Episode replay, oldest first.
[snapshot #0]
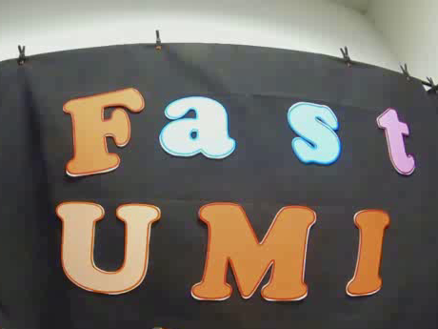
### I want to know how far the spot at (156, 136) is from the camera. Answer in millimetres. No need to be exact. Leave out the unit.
851

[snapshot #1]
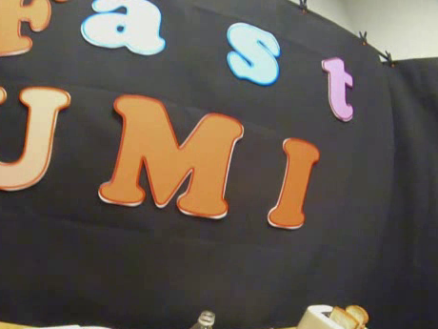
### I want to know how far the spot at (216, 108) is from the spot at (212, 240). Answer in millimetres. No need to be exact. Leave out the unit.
378

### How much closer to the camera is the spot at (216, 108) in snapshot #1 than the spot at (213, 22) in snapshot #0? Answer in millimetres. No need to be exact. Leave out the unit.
547

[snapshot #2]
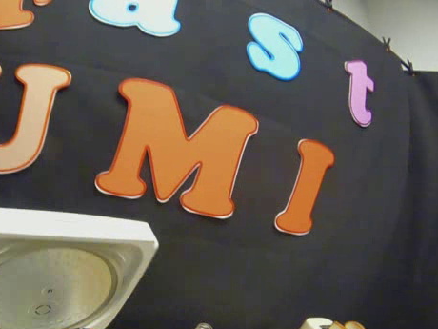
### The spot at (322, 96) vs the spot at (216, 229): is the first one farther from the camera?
Yes

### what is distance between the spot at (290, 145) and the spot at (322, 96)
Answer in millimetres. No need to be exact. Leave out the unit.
211

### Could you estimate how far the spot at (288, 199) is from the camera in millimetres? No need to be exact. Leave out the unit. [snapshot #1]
872

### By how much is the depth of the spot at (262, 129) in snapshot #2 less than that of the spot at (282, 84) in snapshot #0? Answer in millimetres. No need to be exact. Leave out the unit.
228

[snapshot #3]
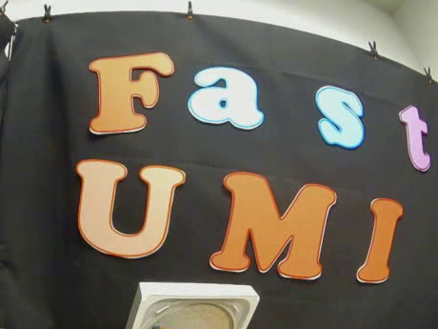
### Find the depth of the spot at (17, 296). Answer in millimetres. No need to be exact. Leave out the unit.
710

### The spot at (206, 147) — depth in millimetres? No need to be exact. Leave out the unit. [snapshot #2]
677

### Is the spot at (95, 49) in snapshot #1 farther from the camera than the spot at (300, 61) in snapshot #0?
No

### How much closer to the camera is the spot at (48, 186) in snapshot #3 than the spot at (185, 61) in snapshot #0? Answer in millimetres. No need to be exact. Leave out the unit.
159

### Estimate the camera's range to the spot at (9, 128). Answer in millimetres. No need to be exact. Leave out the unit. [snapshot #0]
801

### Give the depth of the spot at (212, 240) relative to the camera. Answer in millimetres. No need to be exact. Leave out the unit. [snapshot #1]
768

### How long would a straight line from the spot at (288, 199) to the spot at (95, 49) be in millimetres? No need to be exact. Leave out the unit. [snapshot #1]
671

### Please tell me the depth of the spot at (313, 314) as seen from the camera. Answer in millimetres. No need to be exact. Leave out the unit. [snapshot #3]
792

